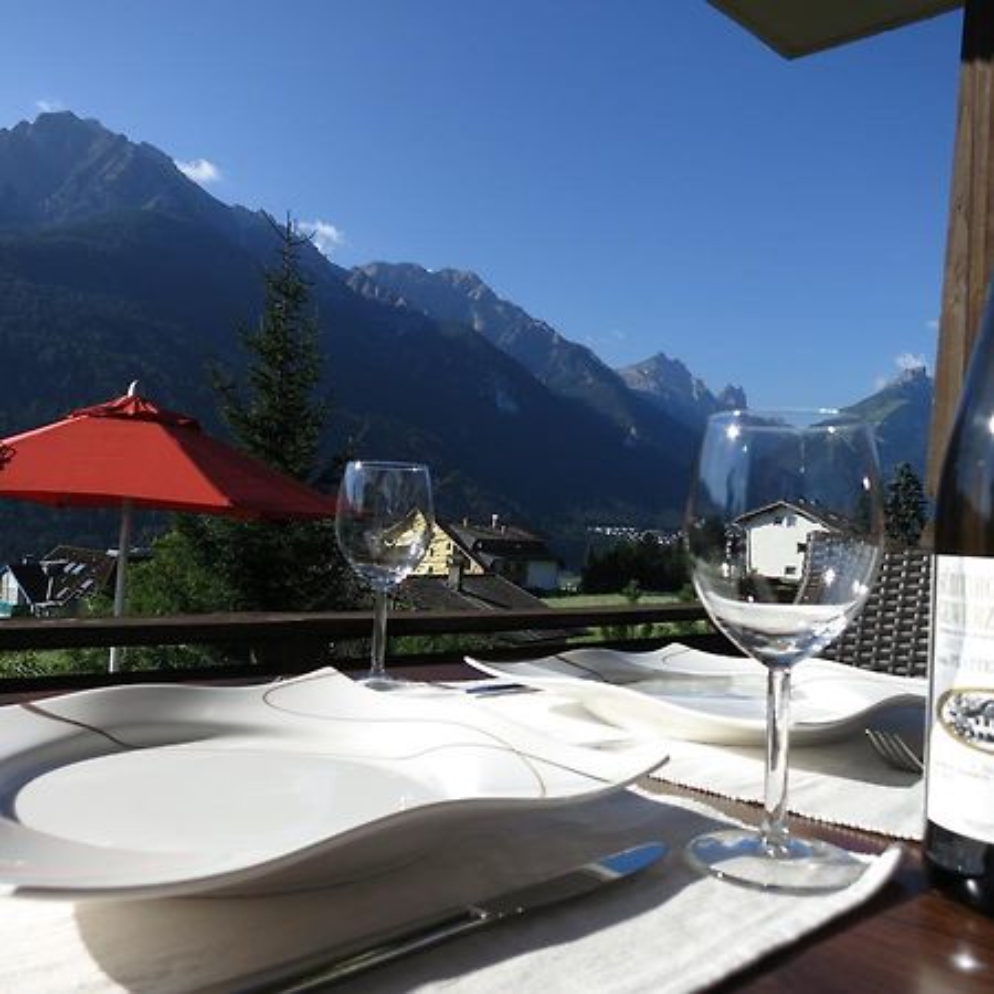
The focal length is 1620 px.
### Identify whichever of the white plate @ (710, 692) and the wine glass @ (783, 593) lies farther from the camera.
That's the white plate.

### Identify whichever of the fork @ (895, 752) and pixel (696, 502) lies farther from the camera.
That's the fork @ (895, 752).

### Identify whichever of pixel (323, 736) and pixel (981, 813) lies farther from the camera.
That's pixel (323, 736).

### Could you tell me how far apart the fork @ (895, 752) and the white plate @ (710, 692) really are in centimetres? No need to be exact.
My estimate is 19 centimetres.

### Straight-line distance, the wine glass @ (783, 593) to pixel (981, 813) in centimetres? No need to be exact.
It's about 13 centimetres.

